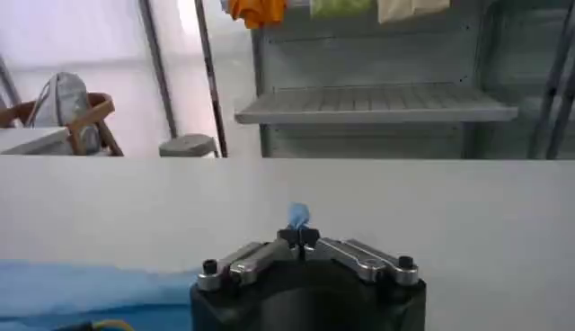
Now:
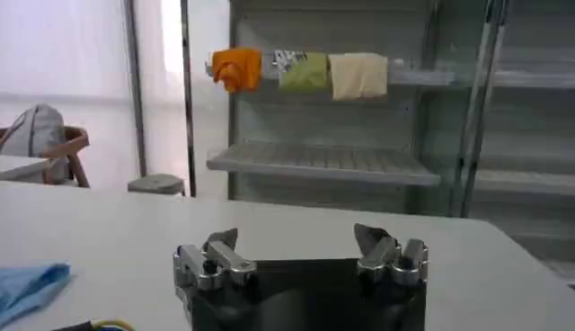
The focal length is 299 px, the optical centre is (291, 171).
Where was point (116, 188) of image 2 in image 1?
[146, 153]
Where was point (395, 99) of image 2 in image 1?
[453, 17]
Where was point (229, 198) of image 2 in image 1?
[263, 154]
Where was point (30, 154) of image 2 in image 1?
[60, 124]
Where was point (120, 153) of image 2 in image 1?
[149, 116]
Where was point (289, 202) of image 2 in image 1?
[329, 153]
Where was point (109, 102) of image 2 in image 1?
[128, 63]
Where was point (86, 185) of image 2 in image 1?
[119, 153]
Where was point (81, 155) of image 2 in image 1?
[108, 121]
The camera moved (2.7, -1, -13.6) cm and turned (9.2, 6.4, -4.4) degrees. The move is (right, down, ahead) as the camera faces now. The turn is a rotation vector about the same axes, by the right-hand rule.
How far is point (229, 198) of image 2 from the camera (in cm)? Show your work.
In image 1: (263, 154)
Lens distortion: small
With the camera's turn undone = (263, 154) rotated by (-9.2, -6.4, 4.4) degrees = (228, 199)
Shift in x = 228 - 229 = -1 px, too small to triangulate
Estimated depth ≈ 162.1 cm
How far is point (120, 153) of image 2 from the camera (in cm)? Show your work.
In image 1: (149, 116)
Lens distortion: small
With the camera's turn undone = (149, 116) rotated by (-9.2, -6.4, 4.4) degrees = (112, 150)
Shift in x = 112 - 120 = -8 px, too small to triangulate
Estimated depth ≈ 197.7 cm
